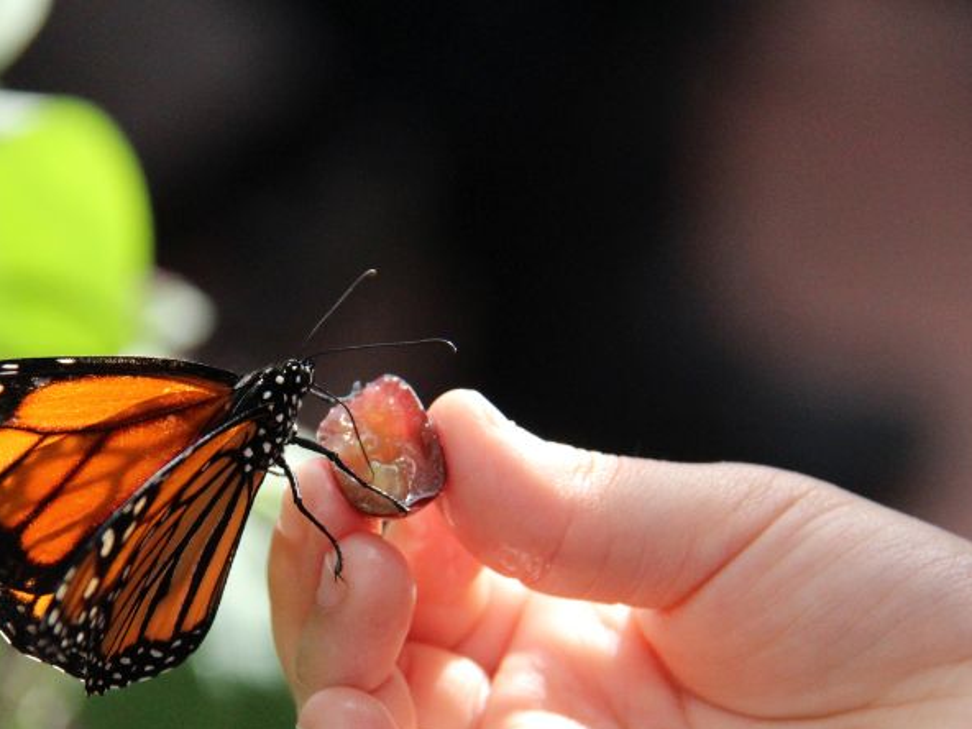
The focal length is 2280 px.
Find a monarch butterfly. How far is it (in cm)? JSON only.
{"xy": [74, 493], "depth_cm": 24.1}
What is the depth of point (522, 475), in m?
0.242
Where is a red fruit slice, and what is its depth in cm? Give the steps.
Location: (385, 447)
Edge pixels: (362, 386), (411, 511)
Span in the image = sqrt((411 - 362)^2 + (511 - 386)^2) = 134 px
Real span ≈ 1.4 cm
Distance = focal length * real span / span in the image = 2280 * 1.4 / 134 = 23.8 cm
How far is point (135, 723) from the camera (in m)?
0.266
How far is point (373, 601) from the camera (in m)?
0.234
